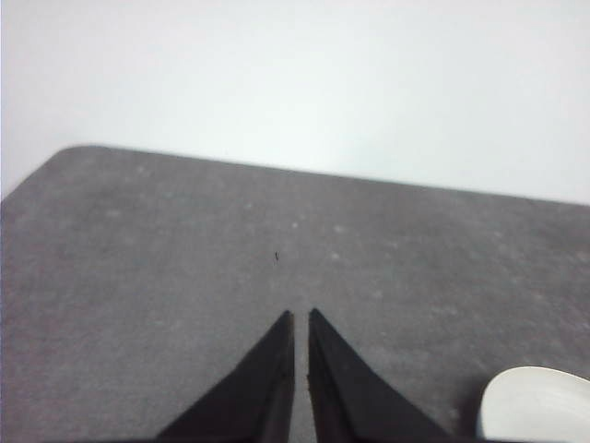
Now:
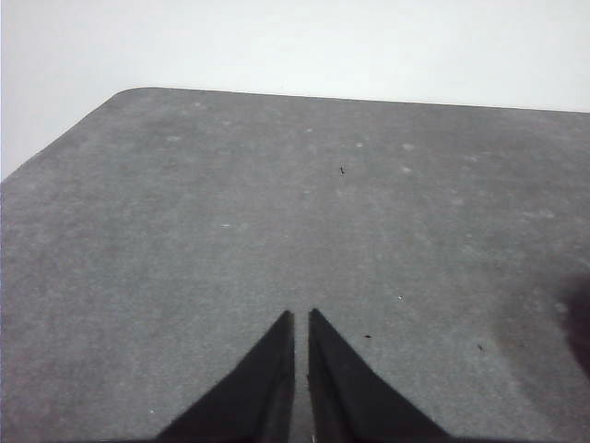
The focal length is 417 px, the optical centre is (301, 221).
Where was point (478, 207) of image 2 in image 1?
[394, 301]
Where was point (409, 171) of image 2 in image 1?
[338, 257]
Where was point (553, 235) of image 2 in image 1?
[454, 333]
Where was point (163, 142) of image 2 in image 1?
[103, 217]
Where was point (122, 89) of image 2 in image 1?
[63, 148]
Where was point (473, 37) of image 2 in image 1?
[401, 126]
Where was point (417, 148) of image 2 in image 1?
[347, 231]
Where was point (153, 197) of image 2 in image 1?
[89, 288]
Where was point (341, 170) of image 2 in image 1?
[276, 255]
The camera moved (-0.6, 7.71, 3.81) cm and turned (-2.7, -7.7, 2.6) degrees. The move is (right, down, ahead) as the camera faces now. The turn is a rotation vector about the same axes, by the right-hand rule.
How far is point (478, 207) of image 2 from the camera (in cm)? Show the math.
In image 1: (394, 301)
Lens distortion: small
Corrected for the turn = (394, 301) rotated by (2.7, 7.7, -2.6) degrees = (457, 278)
Disparity in y = 278 − 207 = 71 px
Pixels from centre = 278 − 221 = 57 px
Depth = (focal length × move down − pixels from centre × move ahead) ÷ disparity = (417 × 7.71 − 57 × 3.81) ÷ 71 = (3215.07 − 217.17) ÷ 71 = 2997.9 ÷ 71 = 42.2 cm
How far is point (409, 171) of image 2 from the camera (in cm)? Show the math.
In image 1: (338, 257)
Lens distortion: small
Corrected for the turn = (338, 257) rotated by (2.7, 7.7, -2.6) degrees = (397, 235)
Disparity in y = 235 − 171 = 64 px
Pixels from centre = 235 − 221 = 14 px
Depth = (focal length × move down − pixels from centre × move ahead) ÷ disparity = (417 × 7.71 − 14 × 3.81) ÷ 64 = (3215.07 − 53.34) ÷ 64 = 3161.73 ÷ 64 = 49.4 cm
